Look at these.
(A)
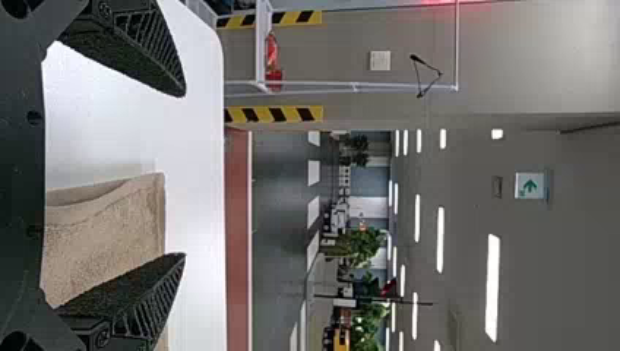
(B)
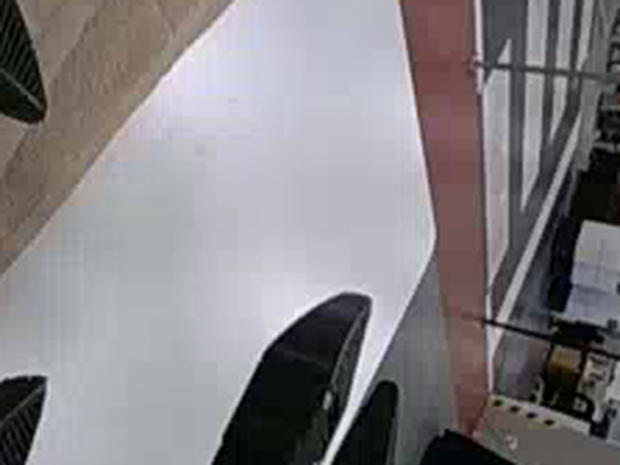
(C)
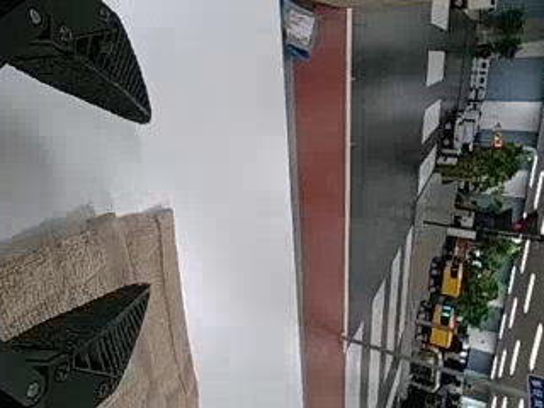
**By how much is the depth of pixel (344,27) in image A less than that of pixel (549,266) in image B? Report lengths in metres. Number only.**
5.92

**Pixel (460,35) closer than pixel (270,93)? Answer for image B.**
no

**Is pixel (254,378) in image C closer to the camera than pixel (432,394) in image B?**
yes

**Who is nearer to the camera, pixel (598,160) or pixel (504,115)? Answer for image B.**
pixel (504,115)

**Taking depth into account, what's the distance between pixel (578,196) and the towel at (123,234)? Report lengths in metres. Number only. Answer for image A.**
3.06

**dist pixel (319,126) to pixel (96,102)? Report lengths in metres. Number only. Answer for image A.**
2.31

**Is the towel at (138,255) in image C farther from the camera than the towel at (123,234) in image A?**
no

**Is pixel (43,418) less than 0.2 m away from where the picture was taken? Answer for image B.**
no

